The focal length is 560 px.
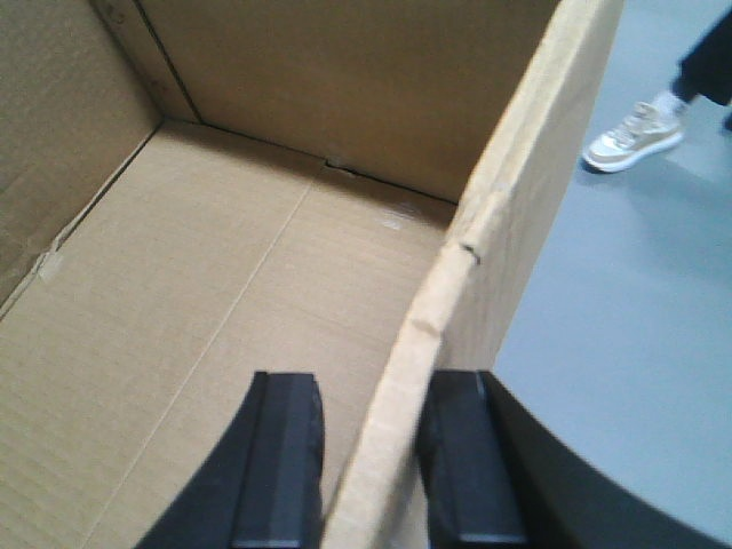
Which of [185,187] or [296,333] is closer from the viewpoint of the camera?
[296,333]

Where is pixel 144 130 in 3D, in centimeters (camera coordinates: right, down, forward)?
(-16.0, -9.1, 41.1)

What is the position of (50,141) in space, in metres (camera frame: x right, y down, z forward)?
(-0.190, -0.069, 0.342)

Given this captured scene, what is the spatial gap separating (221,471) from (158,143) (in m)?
0.37

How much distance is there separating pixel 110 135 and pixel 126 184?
1.37 inches

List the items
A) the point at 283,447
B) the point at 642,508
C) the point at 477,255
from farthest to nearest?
1. the point at 477,255
2. the point at 283,447
3. the point at 642,508

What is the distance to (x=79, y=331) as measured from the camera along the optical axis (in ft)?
1.10

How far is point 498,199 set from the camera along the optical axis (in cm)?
12.8

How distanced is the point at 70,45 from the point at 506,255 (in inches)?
12.09

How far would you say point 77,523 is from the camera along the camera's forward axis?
0.28m

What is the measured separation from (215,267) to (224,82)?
11.6 cm

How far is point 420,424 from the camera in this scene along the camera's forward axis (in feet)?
0.34

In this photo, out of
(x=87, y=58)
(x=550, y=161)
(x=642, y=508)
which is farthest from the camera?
(x=87, y=58)

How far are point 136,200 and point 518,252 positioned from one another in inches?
11.51

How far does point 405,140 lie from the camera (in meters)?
0.32

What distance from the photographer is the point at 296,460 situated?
8.6 cm

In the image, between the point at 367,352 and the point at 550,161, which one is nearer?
the point at 550,161

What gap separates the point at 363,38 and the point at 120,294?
8.29 inches

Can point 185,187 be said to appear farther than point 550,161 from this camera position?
Yes

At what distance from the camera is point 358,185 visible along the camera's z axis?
0.37 m

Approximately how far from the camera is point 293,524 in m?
0.07

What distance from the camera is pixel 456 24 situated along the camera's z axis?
0.24 metres

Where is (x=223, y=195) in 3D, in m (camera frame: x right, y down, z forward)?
(-0.096, -0.041, 0.382)
